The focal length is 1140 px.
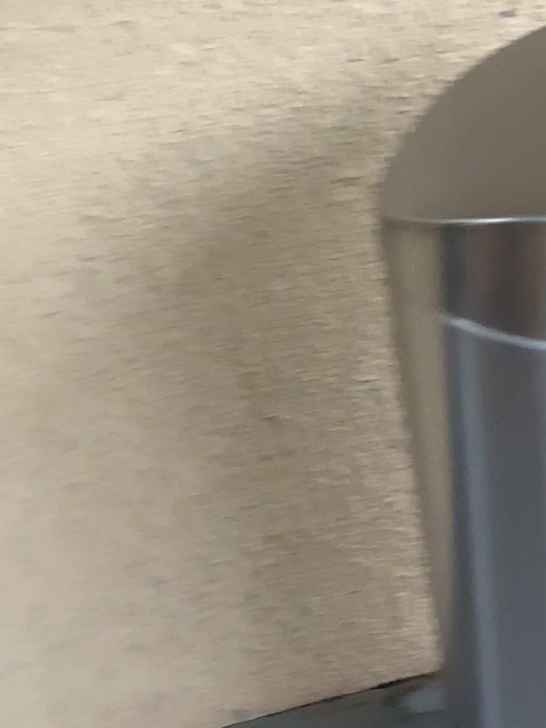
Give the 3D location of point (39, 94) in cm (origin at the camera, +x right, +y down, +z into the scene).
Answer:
(-25, -28, 121)

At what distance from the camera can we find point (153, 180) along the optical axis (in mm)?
1282

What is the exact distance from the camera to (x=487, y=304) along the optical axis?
79 centimetres

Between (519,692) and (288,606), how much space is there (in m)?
0.71

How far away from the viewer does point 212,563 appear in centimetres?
161

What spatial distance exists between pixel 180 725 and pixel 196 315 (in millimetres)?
689

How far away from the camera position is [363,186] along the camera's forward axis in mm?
1317

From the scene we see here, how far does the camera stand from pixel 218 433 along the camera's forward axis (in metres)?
1.49

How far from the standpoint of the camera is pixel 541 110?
0.85m

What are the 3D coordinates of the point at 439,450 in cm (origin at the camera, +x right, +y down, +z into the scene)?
(18, 10, 128)

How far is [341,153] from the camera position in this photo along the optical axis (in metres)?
1.30

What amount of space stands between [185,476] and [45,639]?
32 centimetres

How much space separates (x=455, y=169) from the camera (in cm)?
82

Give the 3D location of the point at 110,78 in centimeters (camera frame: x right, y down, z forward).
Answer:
(-17, -30, 121)

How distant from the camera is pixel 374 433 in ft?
5.01
